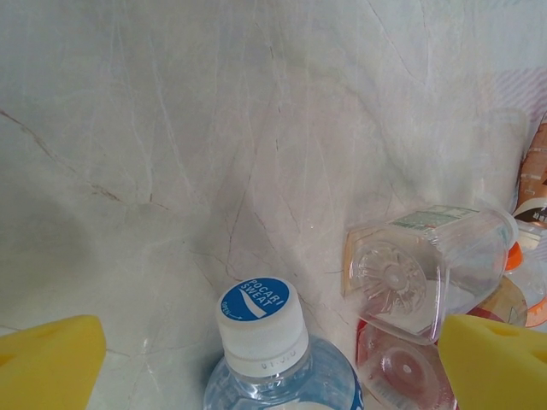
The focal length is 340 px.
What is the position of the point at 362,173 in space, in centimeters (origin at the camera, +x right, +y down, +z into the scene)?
(5.6, -1.9, 19.8)

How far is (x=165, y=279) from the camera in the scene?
0.421ft

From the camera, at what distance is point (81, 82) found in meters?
0.100

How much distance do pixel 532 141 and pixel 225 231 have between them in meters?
0.425

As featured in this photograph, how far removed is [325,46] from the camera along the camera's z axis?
0.162 m

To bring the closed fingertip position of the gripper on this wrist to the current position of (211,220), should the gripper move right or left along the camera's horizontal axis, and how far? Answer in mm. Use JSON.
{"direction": "left", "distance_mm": 24}

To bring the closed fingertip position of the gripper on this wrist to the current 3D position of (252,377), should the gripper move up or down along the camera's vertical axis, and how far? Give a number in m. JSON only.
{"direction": "down", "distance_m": 0.022}

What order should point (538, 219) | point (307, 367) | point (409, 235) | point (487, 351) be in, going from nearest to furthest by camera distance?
point (487, 351) < point (307, 367) < point (409, 235) < point (538, 219)

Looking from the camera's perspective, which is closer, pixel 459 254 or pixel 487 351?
pixel 487 351

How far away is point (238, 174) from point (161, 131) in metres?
0.037

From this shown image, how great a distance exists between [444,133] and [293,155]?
161mm

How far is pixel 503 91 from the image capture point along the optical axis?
32.4 centimetres

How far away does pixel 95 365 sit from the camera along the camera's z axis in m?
0.089

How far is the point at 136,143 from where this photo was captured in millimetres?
113

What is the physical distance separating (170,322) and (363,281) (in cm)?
11.1

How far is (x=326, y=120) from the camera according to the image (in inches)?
6.75

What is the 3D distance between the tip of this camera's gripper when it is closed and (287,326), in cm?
1.8

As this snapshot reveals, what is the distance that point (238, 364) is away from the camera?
0.112 m

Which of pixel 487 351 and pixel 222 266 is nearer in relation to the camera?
pixel 487 351

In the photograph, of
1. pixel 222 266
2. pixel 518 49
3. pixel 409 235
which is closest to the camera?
pixel 222 266

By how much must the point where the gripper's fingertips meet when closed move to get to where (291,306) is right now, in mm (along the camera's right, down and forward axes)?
(7, -2, 20)

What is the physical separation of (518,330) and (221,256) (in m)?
0.103

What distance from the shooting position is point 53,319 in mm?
106

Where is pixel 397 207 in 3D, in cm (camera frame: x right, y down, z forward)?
(8.9, 0.1, 23.1)

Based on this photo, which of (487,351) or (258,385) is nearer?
(487,351)

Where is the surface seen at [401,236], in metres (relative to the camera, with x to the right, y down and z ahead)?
(0.068, 0.015, 0.172)

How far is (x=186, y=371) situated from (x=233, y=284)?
4.1cm
